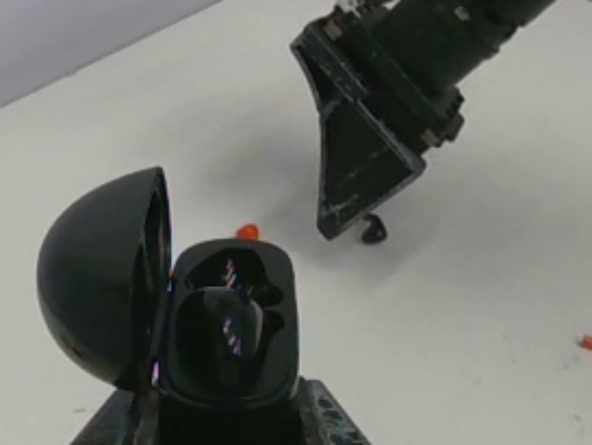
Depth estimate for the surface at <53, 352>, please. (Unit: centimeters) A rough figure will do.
Approximately 48 cm.
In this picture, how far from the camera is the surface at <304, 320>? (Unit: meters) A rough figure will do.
Maybe 0.51 m.
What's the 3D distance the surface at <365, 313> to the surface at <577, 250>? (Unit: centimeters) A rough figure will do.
About 15 cm, straight-line.
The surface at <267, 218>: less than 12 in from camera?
No.
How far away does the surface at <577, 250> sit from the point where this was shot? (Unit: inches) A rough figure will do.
Estimated at 22 in.
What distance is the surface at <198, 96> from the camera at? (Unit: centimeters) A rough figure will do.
69 cm or so.
